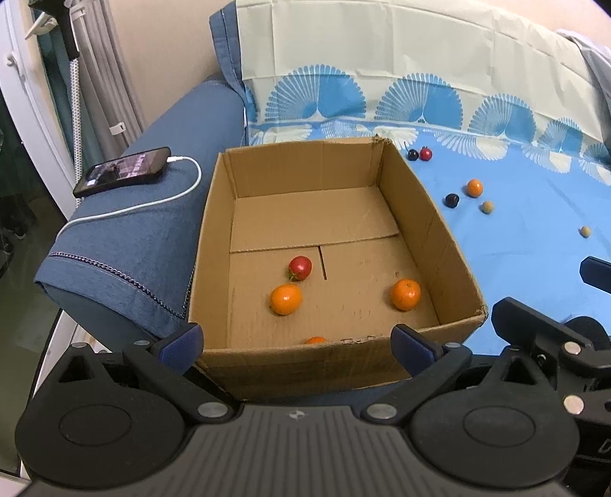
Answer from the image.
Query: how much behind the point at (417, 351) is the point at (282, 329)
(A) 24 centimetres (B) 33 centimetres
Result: A
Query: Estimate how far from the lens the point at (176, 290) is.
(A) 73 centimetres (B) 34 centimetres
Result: B
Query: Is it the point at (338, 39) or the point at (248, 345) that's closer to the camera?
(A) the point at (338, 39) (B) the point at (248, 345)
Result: B
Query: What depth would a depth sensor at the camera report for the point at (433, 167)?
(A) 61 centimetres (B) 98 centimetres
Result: A
